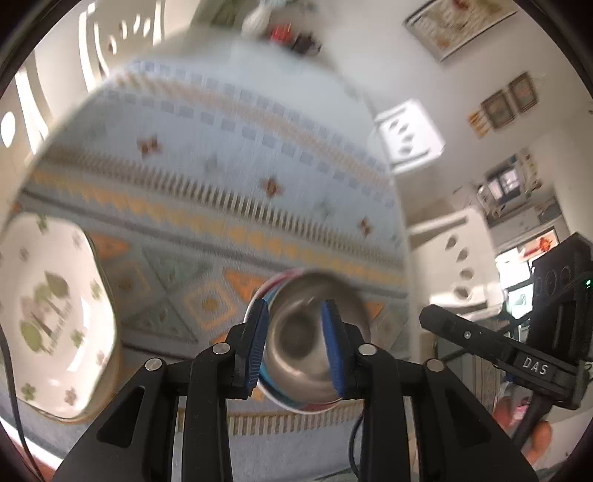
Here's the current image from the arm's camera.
So is the spot at (473,208) further from the camera than 1 m, would you say? no
Depth comparison between the patterned tablecloth seen at (222,167) and the spot at (274,114): which is farther? I'd go with the spot at (274,114).
How long would a straight line from the spot at (473,208) to the spot at (174,148) be? 0.842 m
Estimate the camera's range to the spot at (198,222). I'd say 0.264 m.
